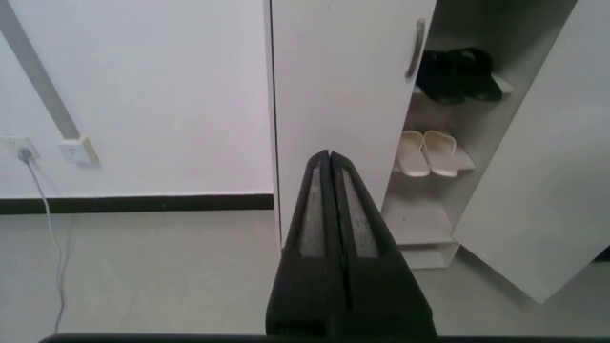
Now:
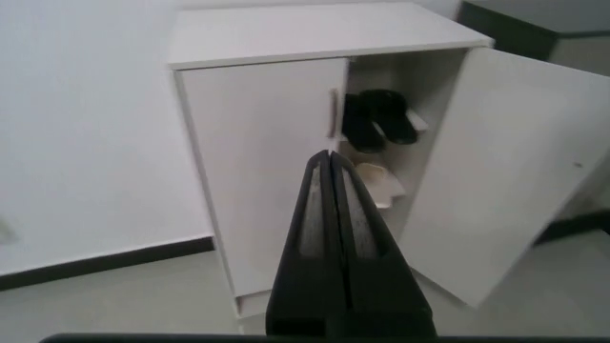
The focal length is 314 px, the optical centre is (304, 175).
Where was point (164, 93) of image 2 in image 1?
[246, 35]
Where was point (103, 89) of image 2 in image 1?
[194, 25]
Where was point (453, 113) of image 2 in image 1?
[548, 68]
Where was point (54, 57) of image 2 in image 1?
out of view
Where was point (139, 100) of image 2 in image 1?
[223, 40]
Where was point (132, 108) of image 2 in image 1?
[216, 47]
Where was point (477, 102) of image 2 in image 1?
[582, 53]
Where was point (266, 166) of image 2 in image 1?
[339, 99]
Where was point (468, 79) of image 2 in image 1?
[576, 25]
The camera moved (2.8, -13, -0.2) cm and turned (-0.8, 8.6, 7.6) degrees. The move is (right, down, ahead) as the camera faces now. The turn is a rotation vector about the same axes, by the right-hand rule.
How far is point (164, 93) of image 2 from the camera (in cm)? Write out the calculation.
Same point in image 1: (246, 35)
Lens distortion: small
With the camera's turn undone = (246, 35) rotated by (0.8, -8.6, -7.6) degrees = (175, 36)
Disparity in y = 36 - 93 = -57 px
Pixels from centre = 36 - 175 = -139 px
Depth = (focal length * move down - pixels from centre * move ahead) / disparity = (314 * (-13) - (-139) * (-0.2)) / (-57) = (-4082 - 27.8) / (-57) = -4109.8 / (-57) = 72.1 cm
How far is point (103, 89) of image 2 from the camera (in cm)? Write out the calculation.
Same point in image 1: (194, 25)
Lens distortion: small
With the camera's turn undone = (194, 25) rotated by (0.8, -8.6, -7.6) degrees = (115, 29)
Disparity in y = 29 - 89 = -60 px
Pixels from centre = 29 - 175 = -146 px
Depth = (focal length * move down - pixels from centre * move ahead) / disparity = (314 * (-13) - (-146) * (-0.2)) / (-60) = (-4082 - 29.2) / (-60) = -4111.2 / (-60) = 68.5 cm
